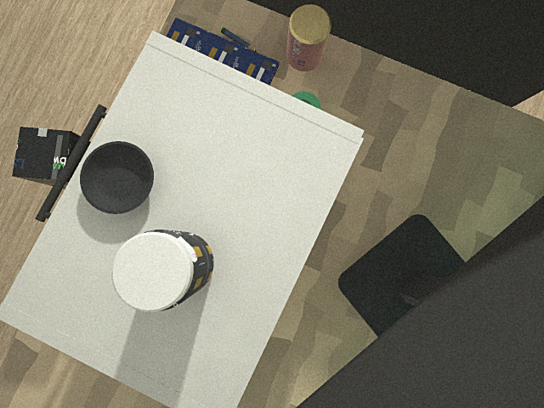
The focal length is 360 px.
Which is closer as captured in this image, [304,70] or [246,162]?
[246,162]

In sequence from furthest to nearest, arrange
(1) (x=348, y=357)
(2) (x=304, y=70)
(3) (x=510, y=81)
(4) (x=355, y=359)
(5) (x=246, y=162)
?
(3) (x=510, y=81) > (2) (x=304, y=70) > (1) (x=348, y=357) > (4) (x=355, y=359) > (5) (x=246, y=162)

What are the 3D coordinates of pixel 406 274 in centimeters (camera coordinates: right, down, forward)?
(25.6, 13.3, 67.6)

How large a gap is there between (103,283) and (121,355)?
7.9 cm

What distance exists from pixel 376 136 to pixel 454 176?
0.173 m

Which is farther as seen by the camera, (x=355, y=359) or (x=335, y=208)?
(x=335, y=208)

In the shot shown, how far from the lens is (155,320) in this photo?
1.256 feet

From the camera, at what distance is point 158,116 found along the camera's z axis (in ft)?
1.330

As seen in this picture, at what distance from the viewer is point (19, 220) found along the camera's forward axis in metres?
1.369

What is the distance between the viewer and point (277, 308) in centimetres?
38.5

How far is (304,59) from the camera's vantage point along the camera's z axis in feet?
2.202

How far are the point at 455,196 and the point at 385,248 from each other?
176mm

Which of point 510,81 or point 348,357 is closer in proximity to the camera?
point 348,357

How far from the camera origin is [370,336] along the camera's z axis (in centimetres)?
67.4

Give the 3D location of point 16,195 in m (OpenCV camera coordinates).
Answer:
(-0.988, -0.035, 1.379)

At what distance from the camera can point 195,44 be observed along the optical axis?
0.714m

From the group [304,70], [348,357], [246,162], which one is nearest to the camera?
[246,162]

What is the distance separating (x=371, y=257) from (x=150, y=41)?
1.682 feet

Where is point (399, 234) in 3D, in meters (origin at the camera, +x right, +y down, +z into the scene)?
(0.244, 0.058, 0.684)

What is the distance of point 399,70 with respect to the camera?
2.385 feet

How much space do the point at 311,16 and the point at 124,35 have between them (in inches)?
44.16

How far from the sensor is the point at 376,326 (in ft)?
2.185

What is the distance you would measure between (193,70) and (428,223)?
51.7cm
